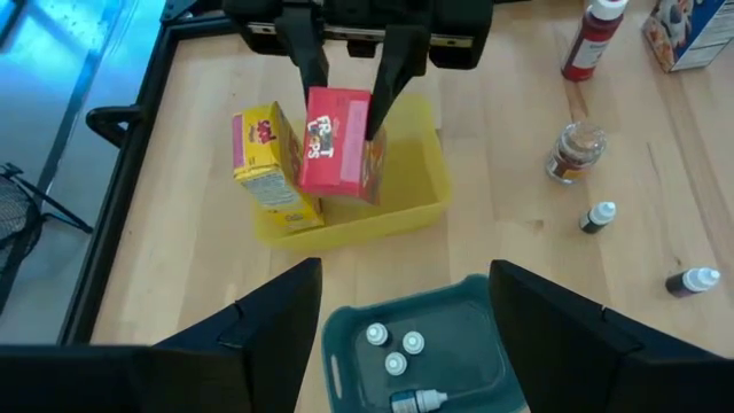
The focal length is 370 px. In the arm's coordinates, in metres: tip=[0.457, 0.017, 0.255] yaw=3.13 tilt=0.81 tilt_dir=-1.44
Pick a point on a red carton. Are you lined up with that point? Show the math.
Red carton: at (338, 145)
Where the gripper would land if lowered straight down: (423, 349)
Error right in the picture ≈ -0.045 m
Error up in the picture ≈ 0.113 m
Picture right, in the arm's axes = (cos(yaw), sin(yaw)) = (cos(3.13), sin(3.13)) = (-1.000, 0.012)
Picture up, in the arm's axes = (-sin(yaw), cos(yaw)) = (-0.012, -1.000)
Move = error right × picture right + error up × picture up = -0.045 × (-1.000, 0.012) + 0.113 × (-0.012, -1.000) = (0.044, -0.114) m
Goal = tip + move = (0.457, 0.017) + (0.044, -0.114) = (0.501, -0.097) m
Length of the move = √(0.044² + (-0.114)²) = 0.122 m
Lined up (within 0.02 m)? 0.122 ≥ 0.02, so no
